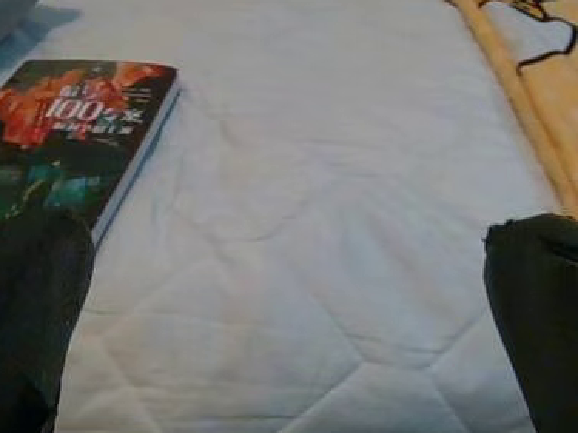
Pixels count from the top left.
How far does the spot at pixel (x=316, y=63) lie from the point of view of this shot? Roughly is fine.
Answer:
Seen from the camera, the spot at pixel (x=316, y=63) lies at a depth of 0.54 m.
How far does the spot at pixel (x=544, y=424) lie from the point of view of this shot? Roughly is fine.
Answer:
Seen from the camera, the spot at pixel (x=544, y=424) lies at a depth of 0.09 m.
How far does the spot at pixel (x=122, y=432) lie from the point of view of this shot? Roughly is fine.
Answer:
Seen from the camera, the spot at pixel (x=122, y=432) lies at a depth of 0.35 m.
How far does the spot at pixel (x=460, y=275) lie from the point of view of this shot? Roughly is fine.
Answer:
Seen from the camera, the spot at pixel (x=460, y=275) lies at a depth of 0.39 m.
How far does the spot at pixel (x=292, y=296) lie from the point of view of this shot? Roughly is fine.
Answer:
Seen from the camera, the spot at pixel (x=292, y=296) lies at a depth of 0.37 m.
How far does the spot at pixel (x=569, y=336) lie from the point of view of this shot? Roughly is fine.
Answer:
Seen from the camera, the spot at pixel (x=569, y=336) lies at a depth of 0.08 m.
